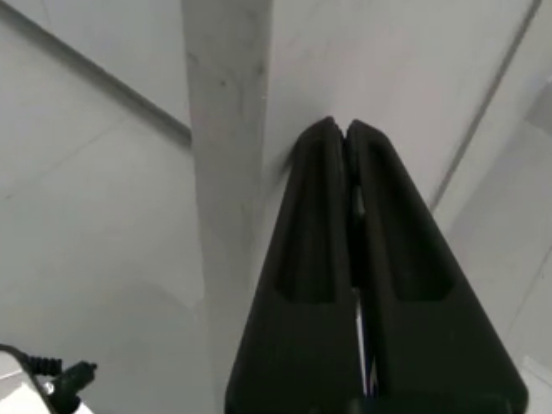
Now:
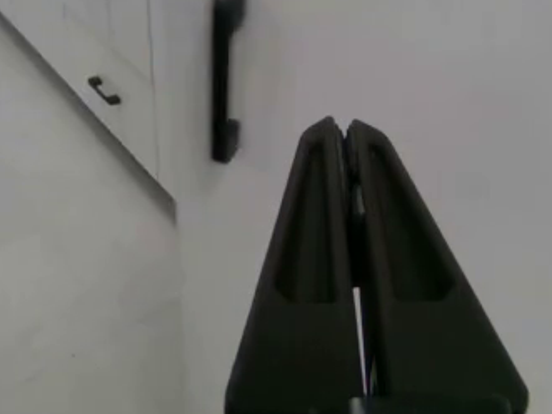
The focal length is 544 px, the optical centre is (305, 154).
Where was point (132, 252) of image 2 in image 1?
[41, 106]
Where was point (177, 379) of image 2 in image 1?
[109, 201]
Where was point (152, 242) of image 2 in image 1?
[59, 95]
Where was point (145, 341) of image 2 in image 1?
[73, 177]
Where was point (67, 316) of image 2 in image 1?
out of view
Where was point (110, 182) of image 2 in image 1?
[3, 47]
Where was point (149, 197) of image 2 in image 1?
[46, 55]
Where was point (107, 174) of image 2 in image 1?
out of view
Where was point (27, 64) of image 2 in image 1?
out of view
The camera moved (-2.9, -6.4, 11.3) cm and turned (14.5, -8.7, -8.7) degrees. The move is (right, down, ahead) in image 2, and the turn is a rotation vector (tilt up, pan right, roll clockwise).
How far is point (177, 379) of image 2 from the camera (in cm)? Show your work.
Match in image 1: (109, 201)
Lens distortion: small
With the camera's turn undone = (109, 201) rotated by (-14.5, 8.7, 8.7) degrees = (176, 315)
Disparity in y = 315 - 379 = -64 px
Pixels from centre = 315 - 154 = 161 px
Depth = (focal length * move down - pixels from centre * move ahead) / disparity = (544 * (-6.4) - 161 * 11.3) / (-64) = (-3481.6 - 1819.3) / (-64) = -5300.9 / (-64) = 82.8 cm
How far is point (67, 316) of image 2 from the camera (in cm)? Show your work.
Match in image 1: out of view, so can't triangulate
Depth ≈ 88.0 cm
